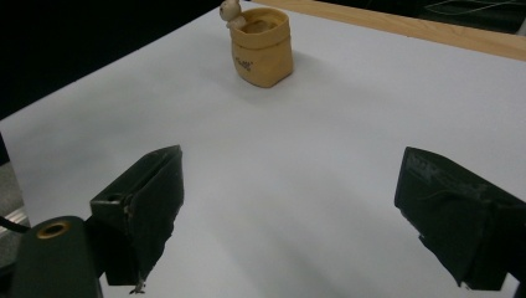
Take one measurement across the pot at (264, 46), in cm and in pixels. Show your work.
Actual size ≈ 7.3 cm
Opposite edges: (233, 50), (291, 45)
Apparent size = √((291 − 233)² + (50 − 45)²) = 58 px
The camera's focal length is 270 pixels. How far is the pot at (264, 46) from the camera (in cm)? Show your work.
Distance = focal length × actual size ÷ apparent size = 270 × 7.3 ÷ 58 = 34.0 cm
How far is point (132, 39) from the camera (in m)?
0.844
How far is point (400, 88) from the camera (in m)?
0.313
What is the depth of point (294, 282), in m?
0.196
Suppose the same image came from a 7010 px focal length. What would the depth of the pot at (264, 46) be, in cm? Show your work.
Distance = focal length × actual size ÷ apparent size = 7010 × 7.3 ÷ 58 = 882.3 cm
